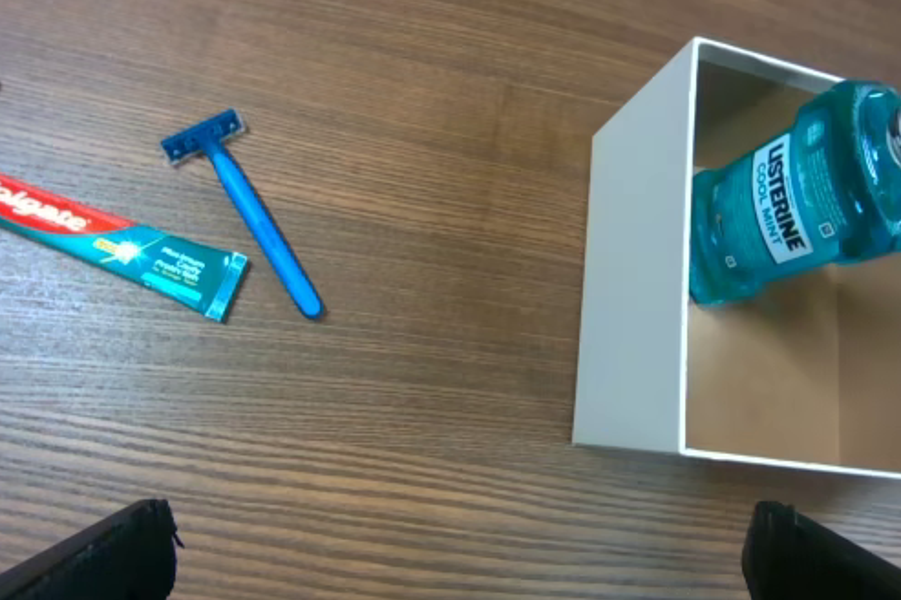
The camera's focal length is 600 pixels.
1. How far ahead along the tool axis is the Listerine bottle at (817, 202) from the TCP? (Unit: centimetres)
17.6
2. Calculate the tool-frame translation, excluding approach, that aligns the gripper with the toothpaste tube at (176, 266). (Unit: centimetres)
13.6 to the left; 2.8 down
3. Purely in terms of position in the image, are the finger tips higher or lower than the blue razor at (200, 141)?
lower
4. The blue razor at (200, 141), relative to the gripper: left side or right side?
left
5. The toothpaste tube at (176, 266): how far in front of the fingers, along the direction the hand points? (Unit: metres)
0.191
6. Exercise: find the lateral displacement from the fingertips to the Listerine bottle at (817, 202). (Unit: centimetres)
15.0 to the right
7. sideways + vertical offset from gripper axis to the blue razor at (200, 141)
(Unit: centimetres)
13.1 to the left; 2.2 up
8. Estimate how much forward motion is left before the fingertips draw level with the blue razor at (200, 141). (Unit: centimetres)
23.2
